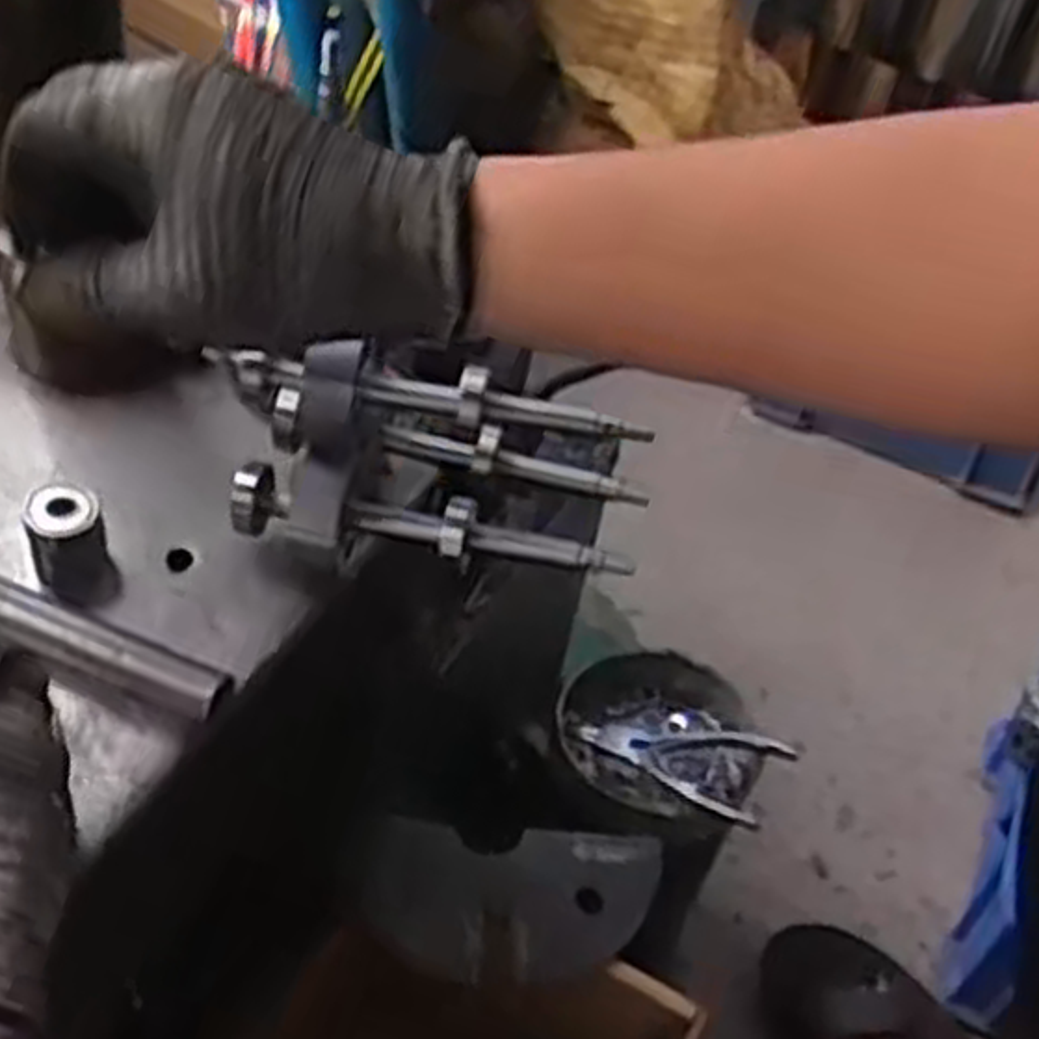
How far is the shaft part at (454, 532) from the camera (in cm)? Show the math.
Edge pixels: (230, 495), (622, 576)
Actual size ≈ 16.3 cm
Size in the image = √((622 − 230)² + (576 − 495)²) = 400 px
Focal length ≈ 1380 px
Distance from the camera = focal length × actual size / size in the image = 1380 × 16.3 / 400 = 56.2 cm
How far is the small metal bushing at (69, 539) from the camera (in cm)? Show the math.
Edge pixels: (55, 483), (86, 610)
Actual size ≈ 5.3 cm
Size in the image = √((86 − 55)² + (610 − 483)²) = 131 px
Distance from the camera = focal length × actual size / size in the image = 1380 × 5.3 / 131 = 55.8 cm
